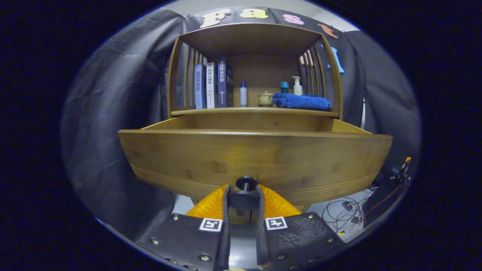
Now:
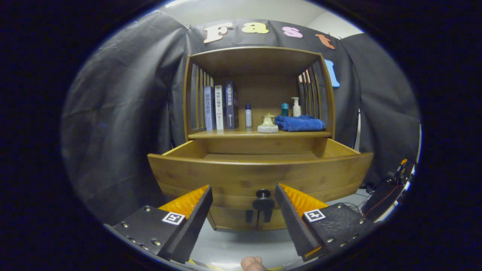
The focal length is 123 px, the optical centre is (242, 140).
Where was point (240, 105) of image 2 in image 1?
[235, 84]
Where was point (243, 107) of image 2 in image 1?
[238, 85]
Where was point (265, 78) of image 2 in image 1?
[263, 57]
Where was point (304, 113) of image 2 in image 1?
[306, 93]
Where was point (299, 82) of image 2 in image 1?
[301, 63]
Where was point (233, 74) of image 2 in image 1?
[228, 53]
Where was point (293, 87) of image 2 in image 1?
[294, 67]
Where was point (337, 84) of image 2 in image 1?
[342, 70]
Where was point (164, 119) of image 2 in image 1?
[154, 102]
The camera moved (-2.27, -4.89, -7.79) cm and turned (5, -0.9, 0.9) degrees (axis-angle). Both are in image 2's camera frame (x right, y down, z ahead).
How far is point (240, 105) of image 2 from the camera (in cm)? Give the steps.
Match in image 1: (235, 84)
Lens distortion: too large to triangulate
Estimated depth ≈ 72.3 cm
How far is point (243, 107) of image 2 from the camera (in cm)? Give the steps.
Match in image 1: (238, 85)
Lens distortion: too large to triangulate
Estimated depth ≈ 72.2 cm
